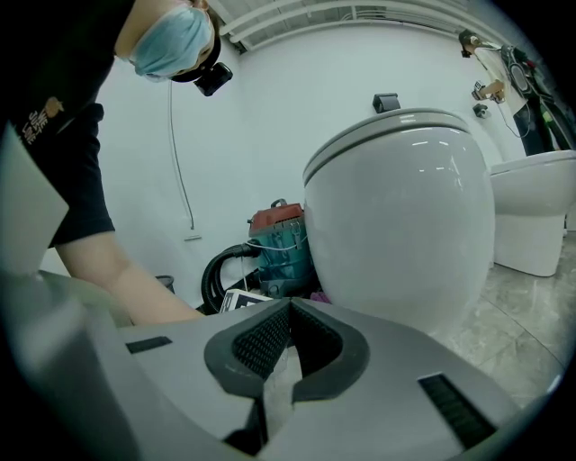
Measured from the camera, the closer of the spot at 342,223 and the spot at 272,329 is the spot at 272,329.
